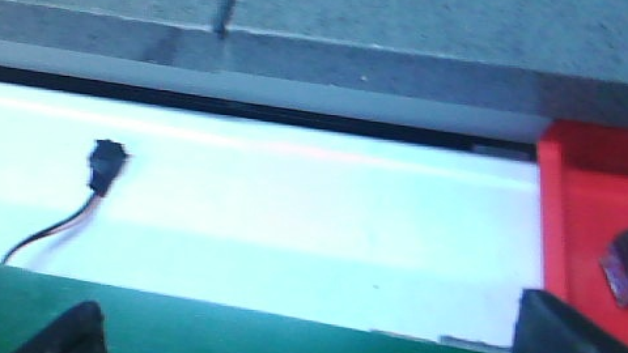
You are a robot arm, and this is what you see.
the red plastic tray near (x=599, y=171) distance (gripper tips) ... 0.37 metres
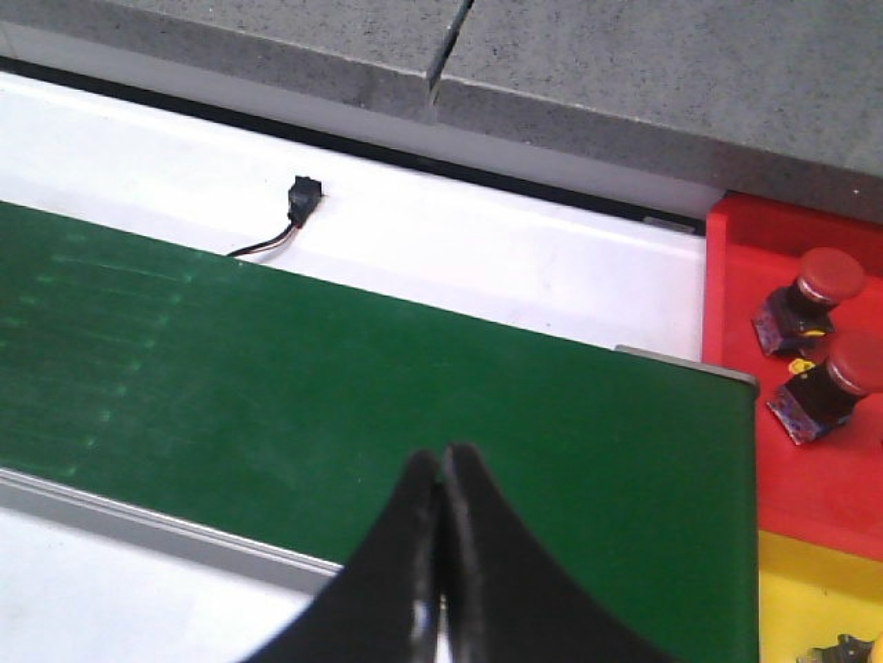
the red button near (x=832, y=272) distance (gripper tips) ... 0.36 metres
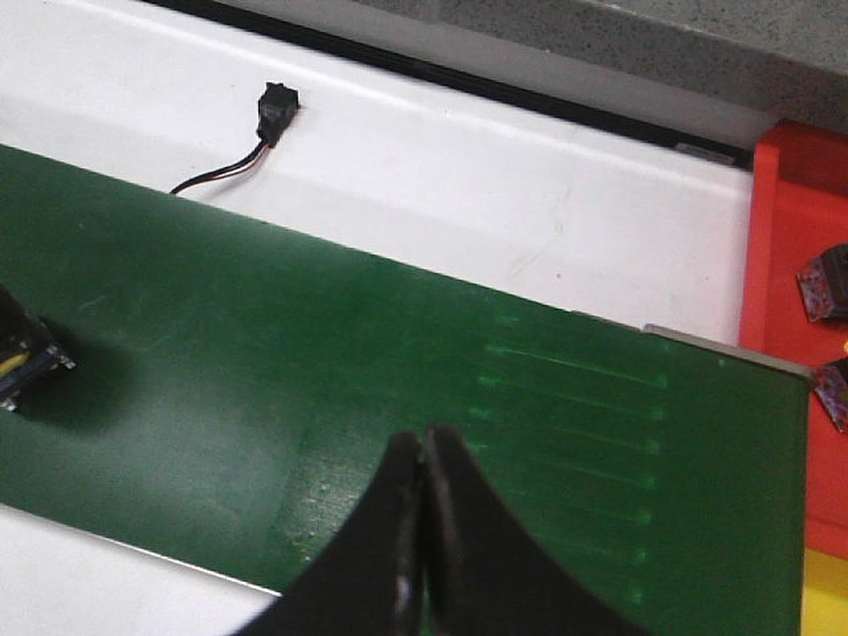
the red plastic tray near (x=799, y=208) distance (gripper tips) ... 0.38 metres
